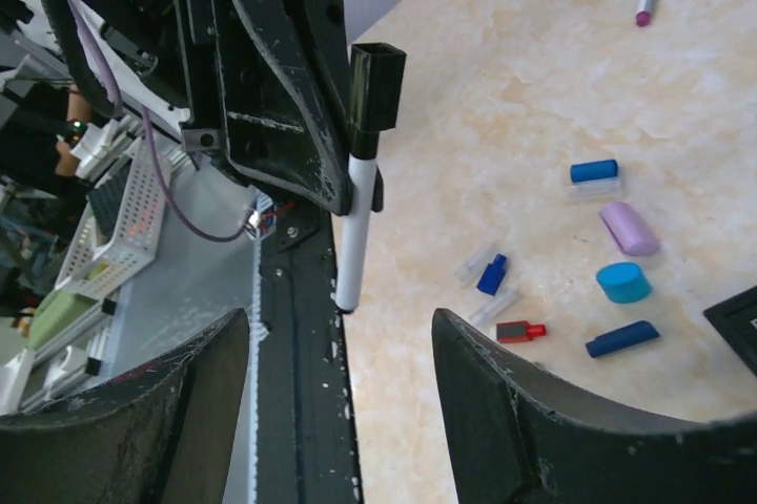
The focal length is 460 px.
How far ahead, along the approach direction, is the pen @ (356, 236) from the gripper fingers? A rough figure will do. Reply in plain English. -> Measured along the approach axis, the fingertips are short of the pen @ (356, 236) by 3 centimeters.
Is the robot's tool lined up with the pen @ (356, 236), allowing 2 centimeters of error? Write 1 for yes and 0 for no. -> 1
